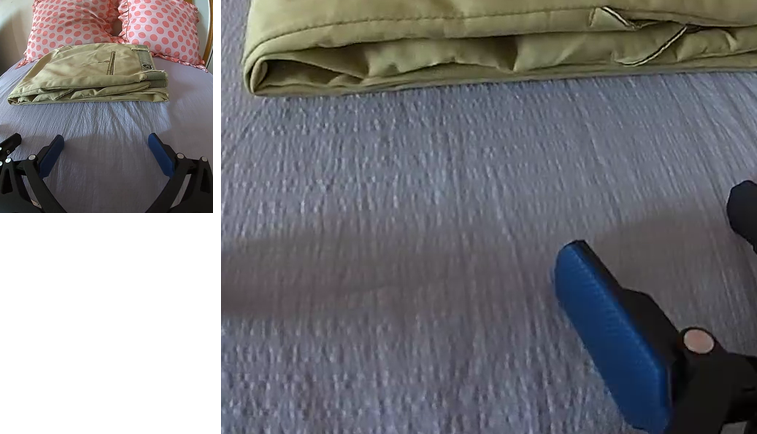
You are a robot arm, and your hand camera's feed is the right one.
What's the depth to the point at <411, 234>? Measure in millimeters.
122 millimeters or so.
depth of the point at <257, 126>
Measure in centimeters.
Somewhere near 12.6 centimeters.
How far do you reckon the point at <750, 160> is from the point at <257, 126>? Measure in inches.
Close to 7.5 inches.
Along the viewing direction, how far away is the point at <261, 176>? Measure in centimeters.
Somewhere near 11.9 centimeters.
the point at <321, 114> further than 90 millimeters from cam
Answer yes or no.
Yes
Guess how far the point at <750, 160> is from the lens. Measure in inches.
6.6 inches, roughly.
